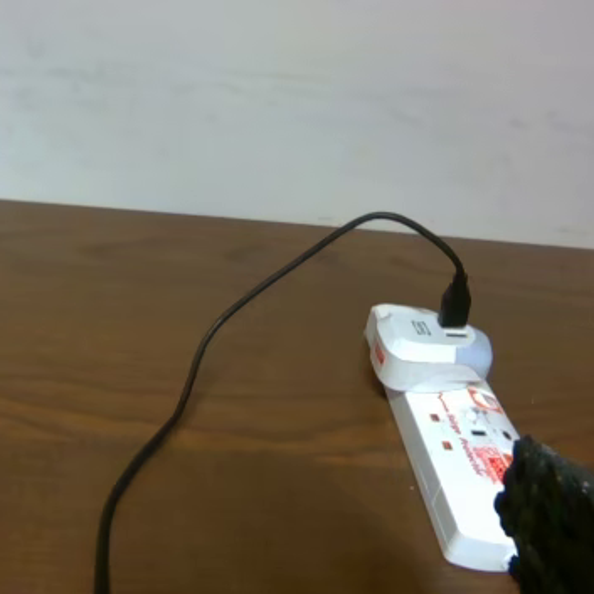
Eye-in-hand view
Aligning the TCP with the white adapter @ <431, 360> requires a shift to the right.
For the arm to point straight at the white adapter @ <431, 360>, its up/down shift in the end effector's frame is 9.6 centimetres down.
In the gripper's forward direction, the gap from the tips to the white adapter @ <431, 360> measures 20.9 centimetres.
